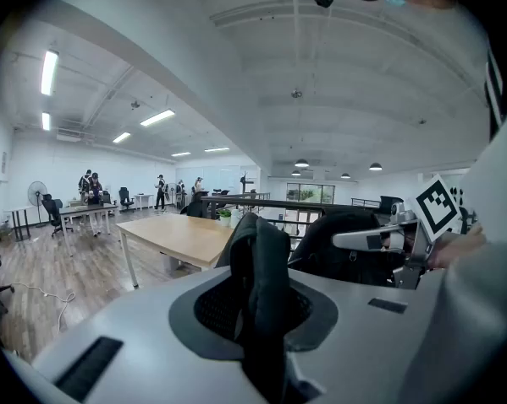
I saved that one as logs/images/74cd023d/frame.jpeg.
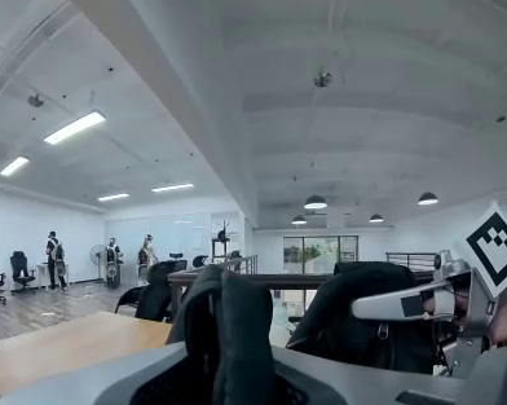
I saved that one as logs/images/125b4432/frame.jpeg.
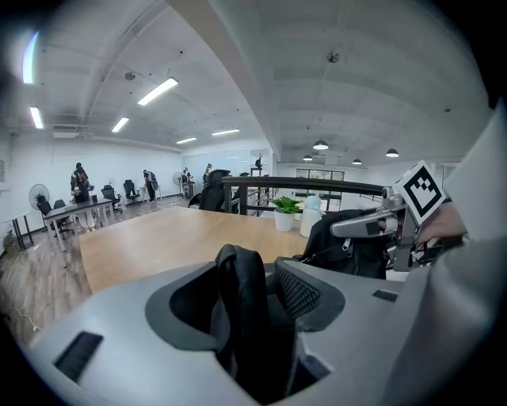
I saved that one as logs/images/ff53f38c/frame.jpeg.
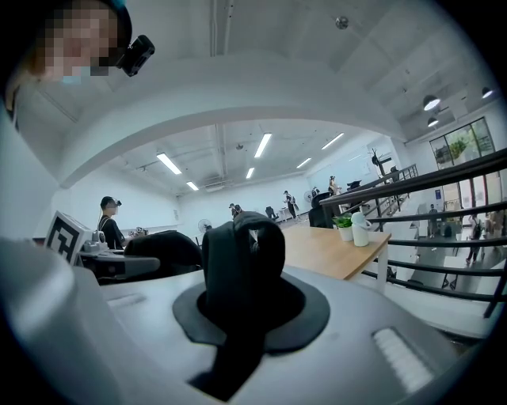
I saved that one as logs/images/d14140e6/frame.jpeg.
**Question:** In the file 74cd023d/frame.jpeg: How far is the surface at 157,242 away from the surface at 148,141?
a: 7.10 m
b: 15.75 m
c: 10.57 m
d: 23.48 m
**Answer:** a

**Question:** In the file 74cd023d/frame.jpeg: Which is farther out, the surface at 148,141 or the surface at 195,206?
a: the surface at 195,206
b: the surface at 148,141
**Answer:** b

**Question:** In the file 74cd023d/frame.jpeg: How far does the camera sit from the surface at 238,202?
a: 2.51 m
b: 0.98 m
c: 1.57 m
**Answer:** c

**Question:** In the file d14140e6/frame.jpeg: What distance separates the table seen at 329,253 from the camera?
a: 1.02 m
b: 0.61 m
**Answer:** b

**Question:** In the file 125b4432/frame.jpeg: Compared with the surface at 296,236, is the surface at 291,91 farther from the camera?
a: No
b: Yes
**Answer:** a

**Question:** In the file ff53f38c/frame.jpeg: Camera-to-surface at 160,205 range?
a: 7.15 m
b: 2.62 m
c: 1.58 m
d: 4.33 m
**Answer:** d

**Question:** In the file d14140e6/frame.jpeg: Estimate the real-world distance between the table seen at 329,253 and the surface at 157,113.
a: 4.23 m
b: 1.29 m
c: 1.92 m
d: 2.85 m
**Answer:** c

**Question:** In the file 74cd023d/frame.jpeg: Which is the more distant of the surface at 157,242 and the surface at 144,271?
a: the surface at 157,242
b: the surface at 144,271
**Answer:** b

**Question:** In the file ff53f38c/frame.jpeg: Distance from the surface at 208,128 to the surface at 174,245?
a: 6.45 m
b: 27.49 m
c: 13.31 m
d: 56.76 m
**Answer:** a

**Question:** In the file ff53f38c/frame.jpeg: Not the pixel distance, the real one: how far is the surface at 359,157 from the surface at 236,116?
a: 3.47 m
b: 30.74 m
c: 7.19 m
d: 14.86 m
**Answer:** c

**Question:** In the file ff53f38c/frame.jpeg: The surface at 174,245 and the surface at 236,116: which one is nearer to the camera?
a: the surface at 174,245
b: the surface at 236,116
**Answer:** a

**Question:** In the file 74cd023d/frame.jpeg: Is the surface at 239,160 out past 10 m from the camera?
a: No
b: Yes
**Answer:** a

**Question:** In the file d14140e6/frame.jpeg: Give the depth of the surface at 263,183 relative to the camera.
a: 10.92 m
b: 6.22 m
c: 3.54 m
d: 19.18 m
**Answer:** b

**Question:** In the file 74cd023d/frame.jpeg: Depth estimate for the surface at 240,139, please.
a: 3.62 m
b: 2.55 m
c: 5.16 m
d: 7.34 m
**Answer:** b

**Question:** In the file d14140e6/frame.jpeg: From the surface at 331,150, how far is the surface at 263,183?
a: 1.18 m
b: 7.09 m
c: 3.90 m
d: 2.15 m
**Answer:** c

